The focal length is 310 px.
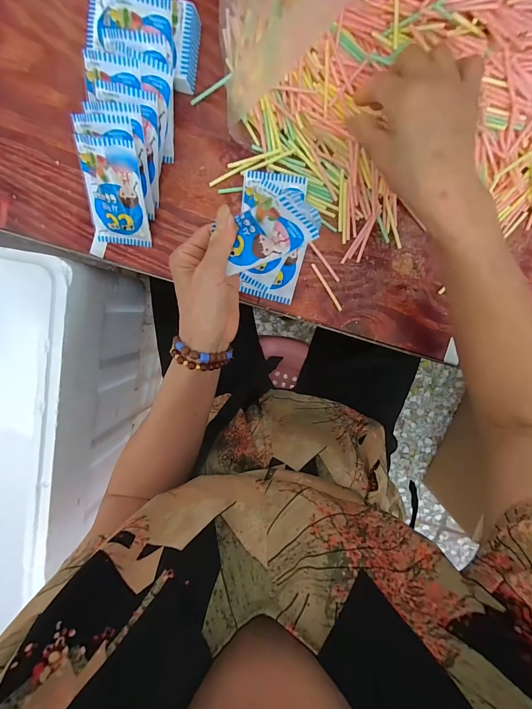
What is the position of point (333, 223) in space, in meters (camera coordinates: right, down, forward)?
(0.077, -0.148, 0.354)

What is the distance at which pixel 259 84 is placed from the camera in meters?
0.327

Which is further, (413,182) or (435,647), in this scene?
(413,182)

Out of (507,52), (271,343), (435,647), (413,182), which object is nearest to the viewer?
(435,647)

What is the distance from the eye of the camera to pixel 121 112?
0.316 meters

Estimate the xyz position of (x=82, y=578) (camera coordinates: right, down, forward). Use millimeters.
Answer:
(-121, 147, 205)

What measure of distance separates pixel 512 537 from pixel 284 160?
0.390 m

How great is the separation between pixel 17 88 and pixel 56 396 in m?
0.353

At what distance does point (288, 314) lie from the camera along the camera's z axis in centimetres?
37.3

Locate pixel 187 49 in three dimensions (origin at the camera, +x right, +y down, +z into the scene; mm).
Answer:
(-80, -311, 318)

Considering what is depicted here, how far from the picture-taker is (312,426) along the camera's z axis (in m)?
0.434

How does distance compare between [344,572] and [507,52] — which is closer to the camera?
[344,572]

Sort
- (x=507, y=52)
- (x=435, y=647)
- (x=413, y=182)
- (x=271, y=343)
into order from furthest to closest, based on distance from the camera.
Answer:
(x=271, y=343) → (x=507, y=52) → (x=413, y=182) → (x=435, y=647)

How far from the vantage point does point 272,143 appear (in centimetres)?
34.0

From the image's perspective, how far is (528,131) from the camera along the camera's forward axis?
31.3cm

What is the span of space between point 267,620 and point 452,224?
306mm

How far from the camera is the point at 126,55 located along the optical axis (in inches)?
11.98

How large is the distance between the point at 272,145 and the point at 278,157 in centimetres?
1.4

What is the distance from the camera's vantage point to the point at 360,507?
27.5 centimetres

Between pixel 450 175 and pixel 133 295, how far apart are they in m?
0.482

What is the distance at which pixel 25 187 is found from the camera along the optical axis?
370 millimetres

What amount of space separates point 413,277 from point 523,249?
12.2cm

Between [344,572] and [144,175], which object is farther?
[144,175]
